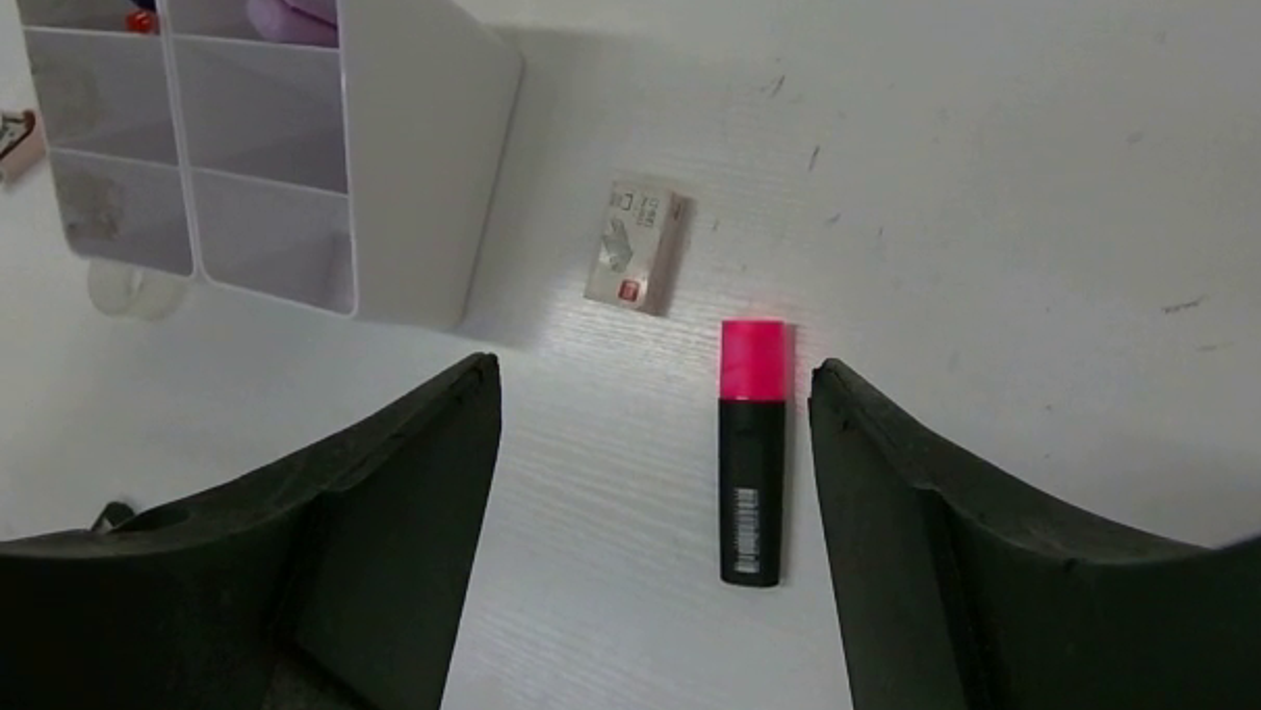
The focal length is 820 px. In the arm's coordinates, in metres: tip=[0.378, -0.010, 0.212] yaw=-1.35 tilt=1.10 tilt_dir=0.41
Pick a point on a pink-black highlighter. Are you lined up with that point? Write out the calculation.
Pink-black highlighter: at (752, 411)
Spot straight below the gripper: (836, 406)
Error right in the picture ≈ -0.030 m
Error up in the picture ≈ -0.002 m
Picture right, in the arm's axes = (cos(yaw), sin(yaw)) = (cos(-1.35), sin(-1.35)) = (0.219, -0.976)
Picture up, in the arm's axes = (-sin(yaw), cos(yaw)) = (0.976, 0.219)
Move = error right × picture right + error up × picture up = -0.030 × (0.219, -0.976) + (-0.002) × (0.976, 0.219) = (-0.009, 0.029) m
New position = tip + move = (0.378, -0.010) + (-0.009, 0.029) = (0.369, 0.019) m
Distance to move = √((-0.009)² + 0.029²) = 0.030 m
Lined up (within 0.02 m)? 0.030 ≥ 0.02, so no
